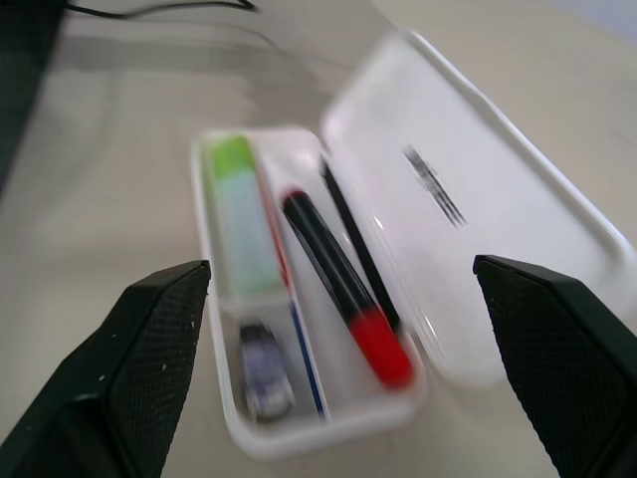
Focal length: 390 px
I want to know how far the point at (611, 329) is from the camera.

Roughly 6.3 cm

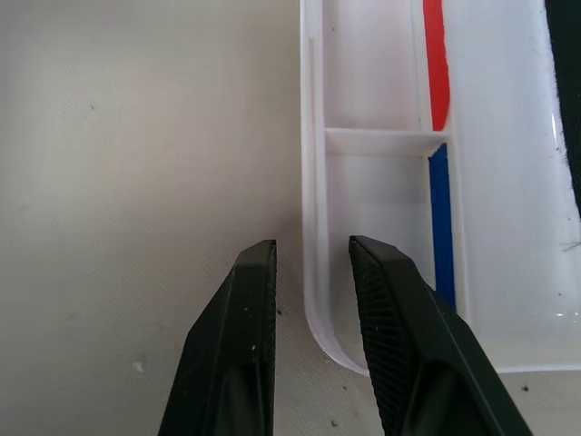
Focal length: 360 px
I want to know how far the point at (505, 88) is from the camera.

Roughly 11.1 cm

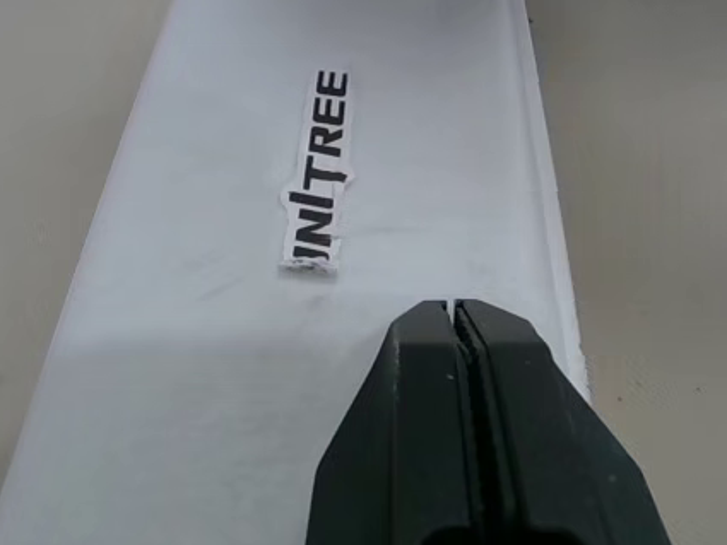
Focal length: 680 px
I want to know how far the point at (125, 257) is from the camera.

Roughly 11.3 cm

